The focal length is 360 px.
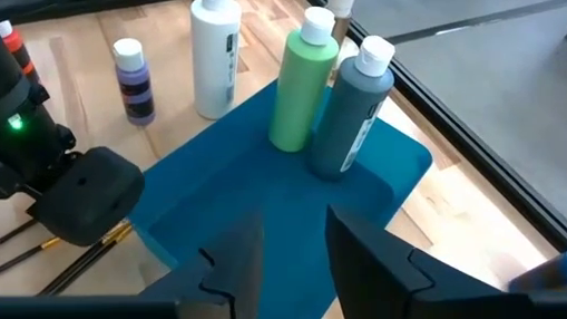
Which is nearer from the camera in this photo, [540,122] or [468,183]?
[468,183]

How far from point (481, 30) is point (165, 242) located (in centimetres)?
269.3

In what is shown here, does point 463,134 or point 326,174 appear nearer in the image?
point 326,174

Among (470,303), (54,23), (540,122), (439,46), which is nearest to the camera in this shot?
(470,303)

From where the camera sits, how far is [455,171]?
455mm

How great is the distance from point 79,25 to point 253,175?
0.355m

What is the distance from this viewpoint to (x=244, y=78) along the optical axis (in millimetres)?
498

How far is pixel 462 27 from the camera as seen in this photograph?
2.412 m

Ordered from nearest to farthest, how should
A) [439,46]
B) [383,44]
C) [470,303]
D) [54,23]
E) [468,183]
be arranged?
[470,303], [383,44], [468,183], [54,23], [439,46]

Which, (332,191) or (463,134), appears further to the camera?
(463,134)

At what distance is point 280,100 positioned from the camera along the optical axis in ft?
1.255

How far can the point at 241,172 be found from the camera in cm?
40.2

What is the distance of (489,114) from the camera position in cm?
192.2

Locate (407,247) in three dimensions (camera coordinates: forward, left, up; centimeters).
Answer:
(7.7, -2.6, -1.8)

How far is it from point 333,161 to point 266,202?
0.083 metres

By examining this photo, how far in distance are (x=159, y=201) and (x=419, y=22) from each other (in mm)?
2417

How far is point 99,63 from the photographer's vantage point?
1.540 ft

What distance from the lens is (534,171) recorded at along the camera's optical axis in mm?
1733

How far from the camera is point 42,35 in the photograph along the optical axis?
48.5 cm

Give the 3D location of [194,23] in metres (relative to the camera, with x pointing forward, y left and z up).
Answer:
(0.349, 0.087, 0.132)

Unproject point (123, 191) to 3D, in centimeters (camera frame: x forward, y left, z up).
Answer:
(24.4, 11.0, -2.2)

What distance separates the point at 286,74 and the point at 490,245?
0.285 meters

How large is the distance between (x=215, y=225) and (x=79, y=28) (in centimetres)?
37.0
